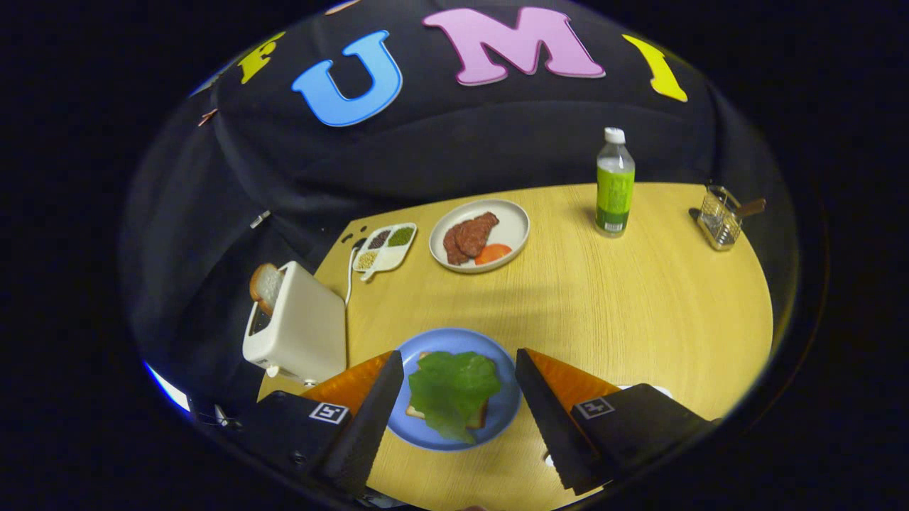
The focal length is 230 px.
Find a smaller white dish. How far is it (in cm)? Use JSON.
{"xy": [509, 233], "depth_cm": 45.9}
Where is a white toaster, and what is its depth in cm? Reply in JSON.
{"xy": [295, 341], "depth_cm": 26.2}
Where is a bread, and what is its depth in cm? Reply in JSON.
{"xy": [266, 279], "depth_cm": 29.7}
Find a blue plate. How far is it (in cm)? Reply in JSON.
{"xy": [446, 339], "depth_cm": 31.9}
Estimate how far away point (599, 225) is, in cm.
36.9
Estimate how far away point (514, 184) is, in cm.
59.3
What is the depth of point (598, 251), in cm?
35.7
